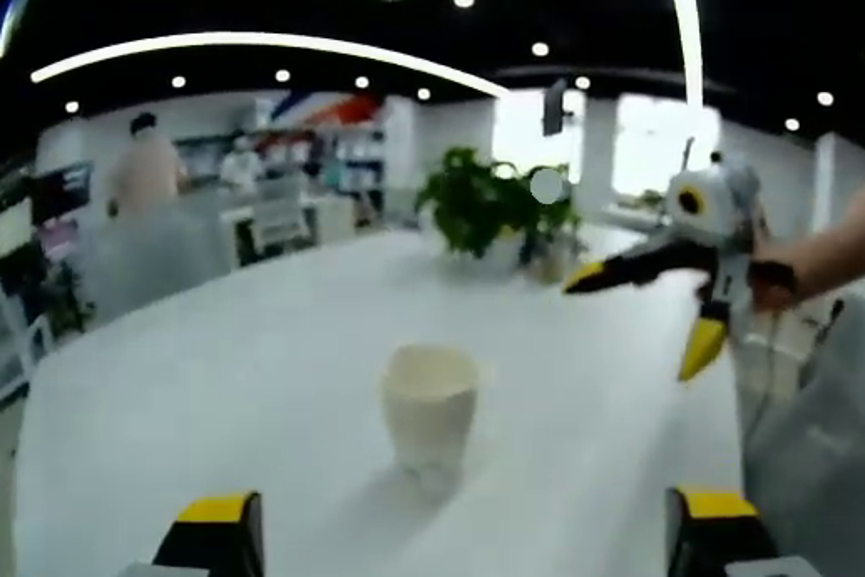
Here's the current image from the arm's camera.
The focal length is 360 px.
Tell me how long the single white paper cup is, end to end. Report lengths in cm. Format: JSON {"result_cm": 10.4}
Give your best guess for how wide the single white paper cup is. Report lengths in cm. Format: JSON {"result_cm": 6.8}
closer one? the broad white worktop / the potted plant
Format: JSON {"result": "broad white worktop"}
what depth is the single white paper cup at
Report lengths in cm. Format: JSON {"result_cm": 23.6}
